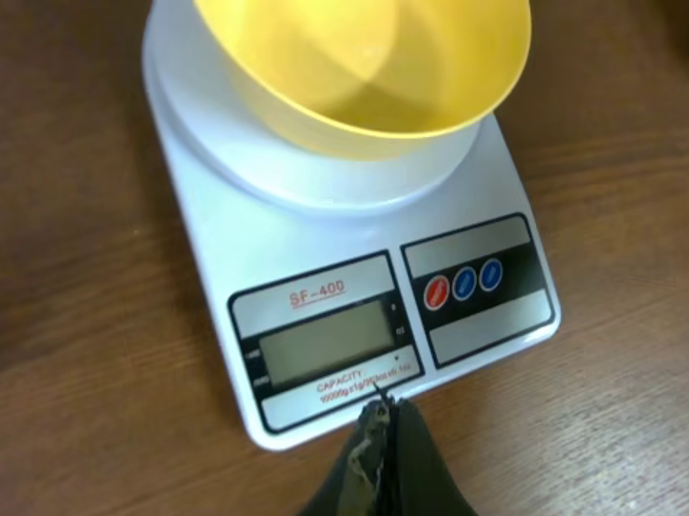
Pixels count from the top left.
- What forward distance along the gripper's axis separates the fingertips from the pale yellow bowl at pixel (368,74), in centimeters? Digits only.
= 13.9
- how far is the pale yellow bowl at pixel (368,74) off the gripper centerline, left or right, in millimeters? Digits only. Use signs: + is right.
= -13
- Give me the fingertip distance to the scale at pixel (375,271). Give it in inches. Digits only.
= 4.2
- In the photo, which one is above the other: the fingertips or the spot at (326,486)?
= the fingertips
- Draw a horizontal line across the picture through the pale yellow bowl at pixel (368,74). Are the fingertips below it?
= yes
